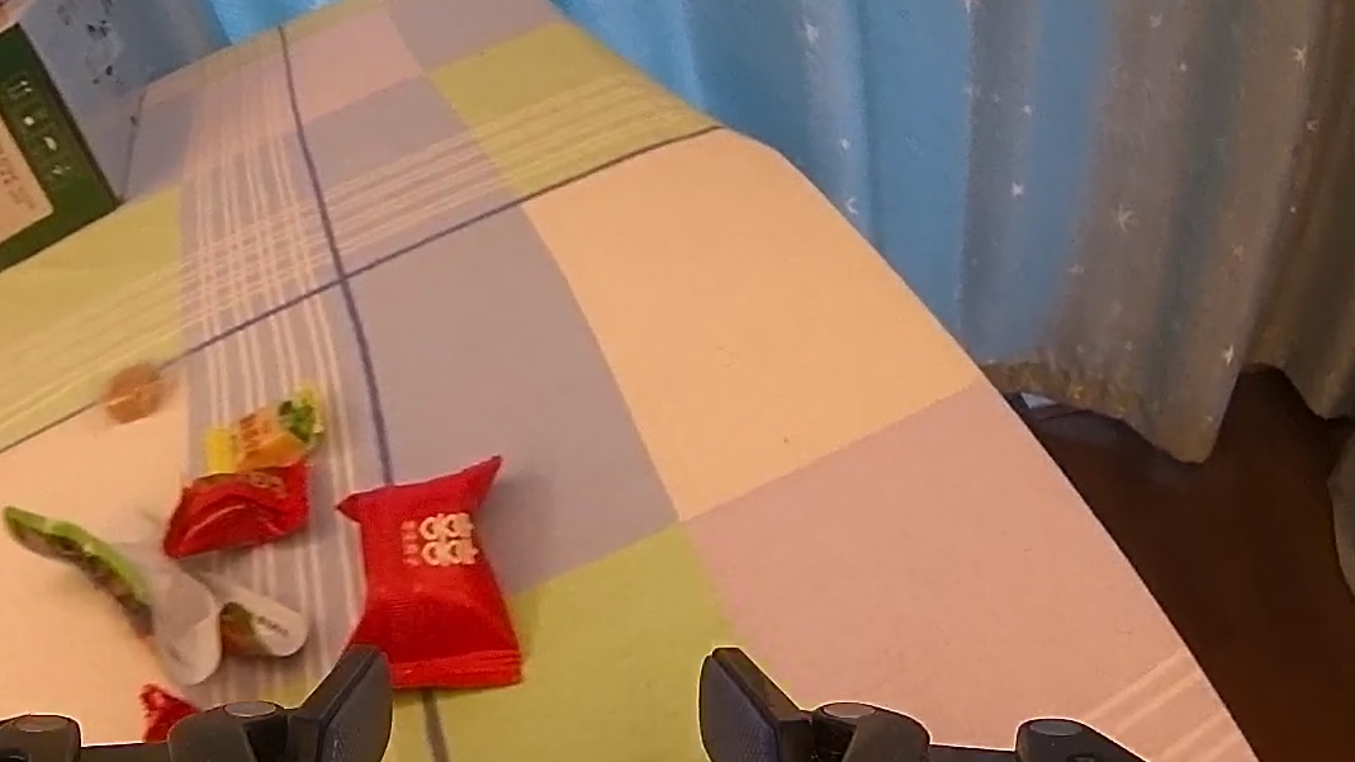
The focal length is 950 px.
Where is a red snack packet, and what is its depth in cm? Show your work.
Position in the image: (437, 619)
Edge pixels: (418, 482), (438, 686)
Size in pixels = sqrt((438 - 418)**2 + (686 - 482)**2) = 205 px
Real size ~ 5.4 cm
Depth = focal length * real size / size in pixels = 950 * 5.4 / 205 = 25.0 cm
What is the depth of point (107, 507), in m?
0.322
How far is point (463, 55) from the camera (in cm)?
50.6
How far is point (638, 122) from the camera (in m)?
0.401
